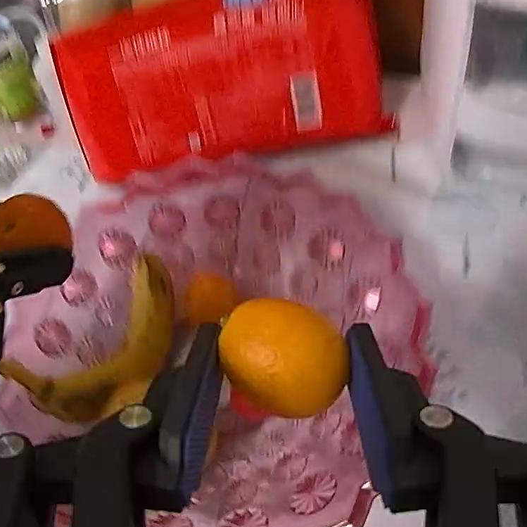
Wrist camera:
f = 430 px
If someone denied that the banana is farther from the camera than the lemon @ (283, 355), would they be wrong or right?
wrong

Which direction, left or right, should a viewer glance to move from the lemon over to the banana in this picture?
left

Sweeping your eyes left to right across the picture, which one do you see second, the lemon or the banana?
the lemon

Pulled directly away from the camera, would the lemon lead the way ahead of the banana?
no

